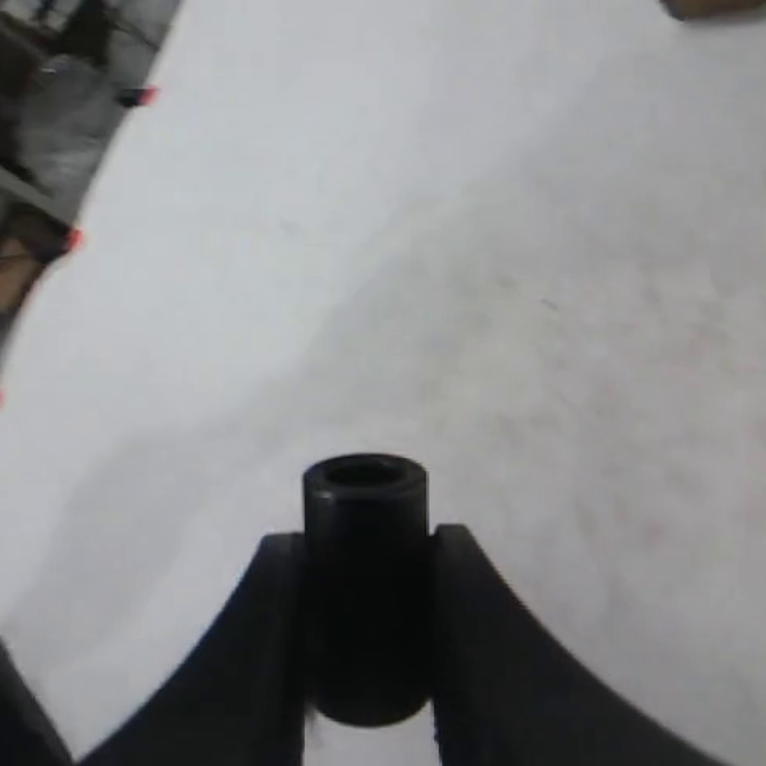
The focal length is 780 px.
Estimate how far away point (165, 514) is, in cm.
38.6
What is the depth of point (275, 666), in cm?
8.8
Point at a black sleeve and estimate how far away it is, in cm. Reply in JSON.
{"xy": [366, 497], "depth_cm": 10.3}
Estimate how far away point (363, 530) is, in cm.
10.3
